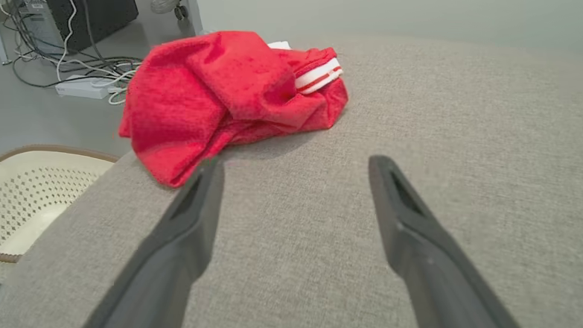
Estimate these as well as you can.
**Question:** Estimate depth: the point at (427,265). (in mm) Number only.
**Answer:** 71

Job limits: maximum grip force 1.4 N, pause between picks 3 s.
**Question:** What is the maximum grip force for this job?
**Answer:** The maximum grip force is 1.4 N.

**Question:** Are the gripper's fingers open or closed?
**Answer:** The gripper's fingers are open, with a gap between them.

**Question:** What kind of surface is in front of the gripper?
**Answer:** A flat, greyish fabric-like surface

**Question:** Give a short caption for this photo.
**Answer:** Gripper facing a red cloth item

